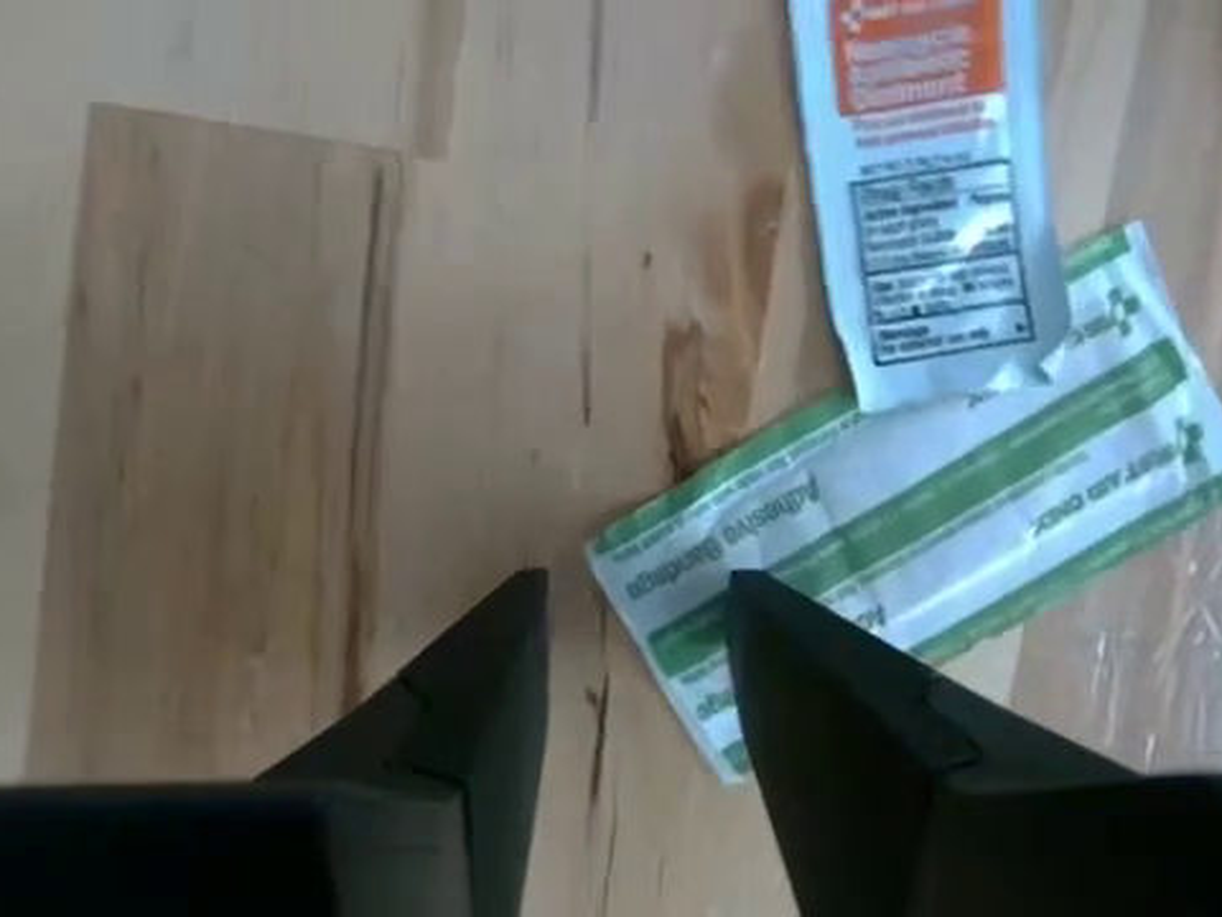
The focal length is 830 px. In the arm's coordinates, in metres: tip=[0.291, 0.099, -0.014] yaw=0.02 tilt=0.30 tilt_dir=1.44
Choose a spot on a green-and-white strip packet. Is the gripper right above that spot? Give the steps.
Green-and-white strip packet: pixel (938, 513)
Spot straight below the gripper: (649, 596)
Offset right in the image ~ 0.037 m
Offset up in the image ~ 0.011 m
Image right, in the arm's axes = (cos(yaw), sin(yaw)) = (cos(0.02), sin(0.02)) = (1.000, 0.020)
Image up, in the arm's axes = (-sin(yaw), cos(yaw)) = (-0.020, 1.000)
Move = offset right * image right + offset up * image up = 0.037 * (1.000, 0.020) + 0.011 * (-0.020, 1.000) = (0.037, 0.012) m
Target = tip + move = (0.291, 0.099) + (0.037, 0.012) = (0.328, 0.111) m
Distance to move = sqrt(0.037**2 + 0.012**2) = 0.039 m
Lined up (within 0.02 m)? 0.039 >= 0.02, so no
